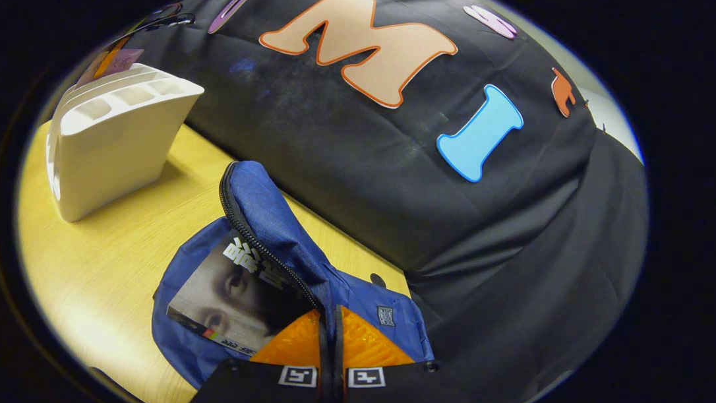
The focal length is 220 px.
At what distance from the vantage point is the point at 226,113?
0.42 meters

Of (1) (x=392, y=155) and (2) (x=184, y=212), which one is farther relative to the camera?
(1) (x=392, y=155)

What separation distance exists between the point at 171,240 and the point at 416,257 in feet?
2.02

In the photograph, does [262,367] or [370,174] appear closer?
[262,367]

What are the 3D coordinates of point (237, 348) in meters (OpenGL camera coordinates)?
(-0.097, -0.137, -0.112)

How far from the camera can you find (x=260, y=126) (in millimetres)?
447

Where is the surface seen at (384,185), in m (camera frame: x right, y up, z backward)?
(0.066, 0.044, -0.512)

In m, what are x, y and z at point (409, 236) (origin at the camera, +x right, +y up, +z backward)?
(0.146, -0.110, -0.578)

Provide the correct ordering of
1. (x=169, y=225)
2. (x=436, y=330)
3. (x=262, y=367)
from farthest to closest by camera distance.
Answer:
(x=436, y=330) → (x=169, y=225) → (x=262, y=367)

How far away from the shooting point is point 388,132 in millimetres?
454

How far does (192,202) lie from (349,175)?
0.35 meters

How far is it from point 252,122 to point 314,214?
0.32 m

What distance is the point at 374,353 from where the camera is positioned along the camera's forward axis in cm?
7.6

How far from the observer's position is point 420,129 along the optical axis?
1.473 feet

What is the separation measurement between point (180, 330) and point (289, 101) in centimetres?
50.5

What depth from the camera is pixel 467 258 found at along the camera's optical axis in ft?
2.01

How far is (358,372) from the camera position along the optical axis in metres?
0.06

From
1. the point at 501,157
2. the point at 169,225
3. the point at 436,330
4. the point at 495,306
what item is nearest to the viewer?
the point at 169,225

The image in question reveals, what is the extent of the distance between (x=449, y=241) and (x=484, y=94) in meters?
0.48

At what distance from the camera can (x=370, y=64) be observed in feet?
1.23

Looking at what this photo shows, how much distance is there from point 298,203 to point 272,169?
0.398 ft

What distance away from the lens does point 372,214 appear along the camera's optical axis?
548 mm

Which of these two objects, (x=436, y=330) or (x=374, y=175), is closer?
(x=374, y=175)
